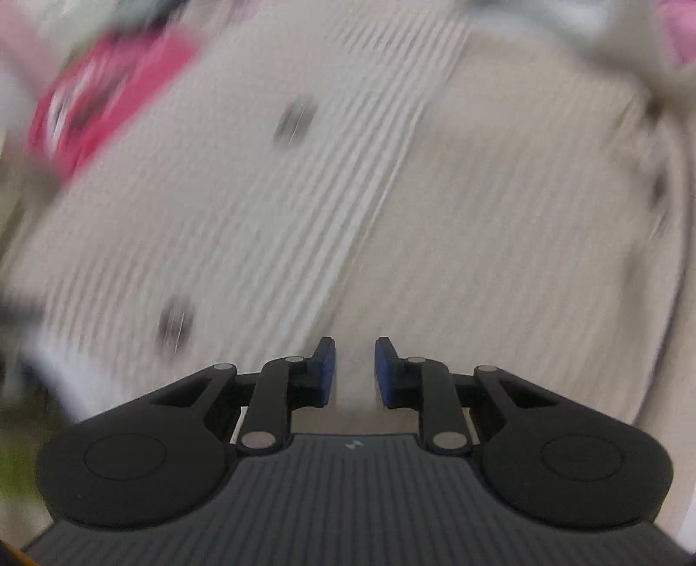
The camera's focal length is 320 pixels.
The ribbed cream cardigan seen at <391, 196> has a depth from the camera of 207 millimetres.
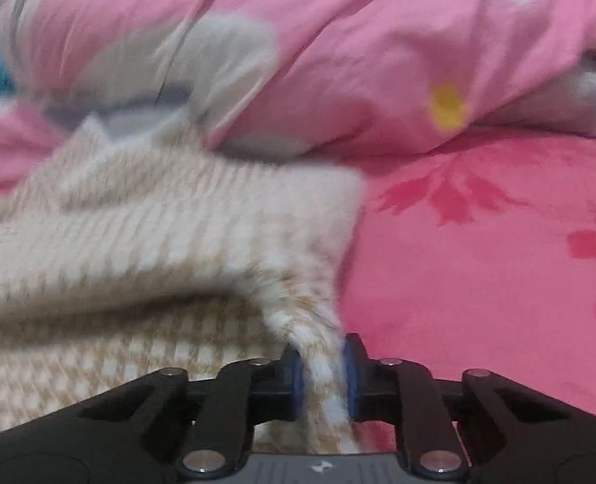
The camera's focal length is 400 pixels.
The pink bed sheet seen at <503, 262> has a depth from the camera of 250 millimetres.
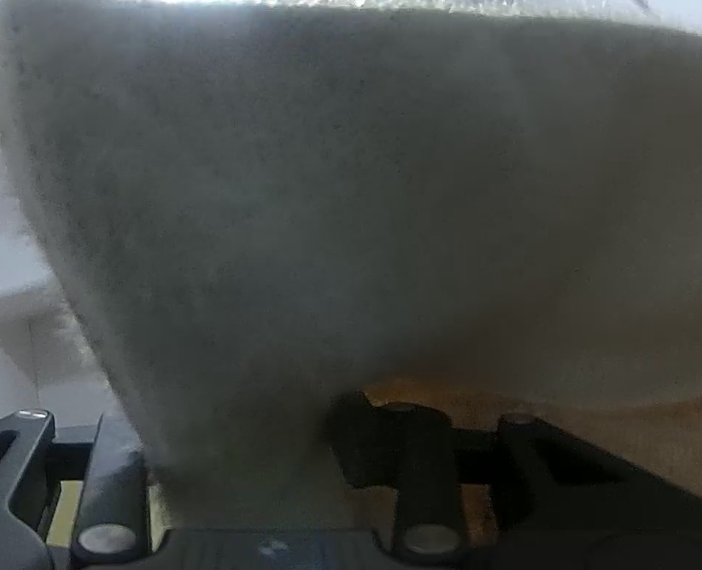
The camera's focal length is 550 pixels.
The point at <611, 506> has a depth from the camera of 67 millimetres.
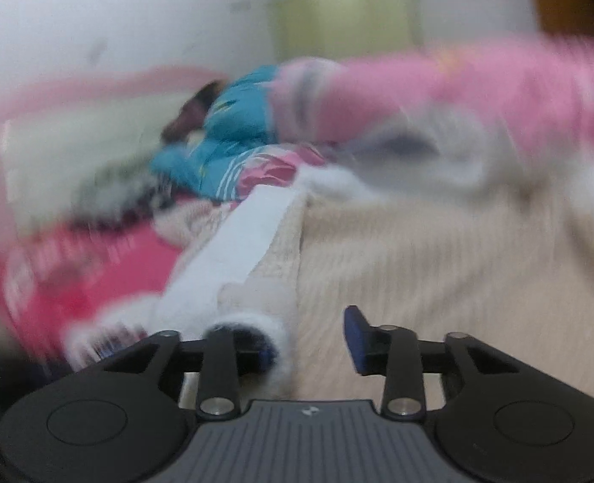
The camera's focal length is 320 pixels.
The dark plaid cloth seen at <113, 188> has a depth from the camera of 753 millimetres.
